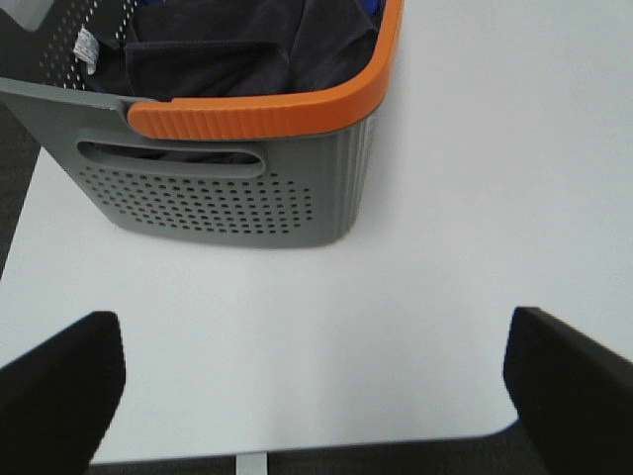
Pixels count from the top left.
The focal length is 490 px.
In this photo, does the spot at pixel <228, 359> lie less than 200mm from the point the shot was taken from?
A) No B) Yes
A
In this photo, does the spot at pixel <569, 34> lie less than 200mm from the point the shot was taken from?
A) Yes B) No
B
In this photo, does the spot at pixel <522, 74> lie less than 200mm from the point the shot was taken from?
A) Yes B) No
B
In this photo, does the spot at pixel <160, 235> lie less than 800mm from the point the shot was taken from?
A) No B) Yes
B
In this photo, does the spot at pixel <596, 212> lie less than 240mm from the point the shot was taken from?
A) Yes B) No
B
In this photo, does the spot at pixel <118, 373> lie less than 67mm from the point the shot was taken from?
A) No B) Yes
A
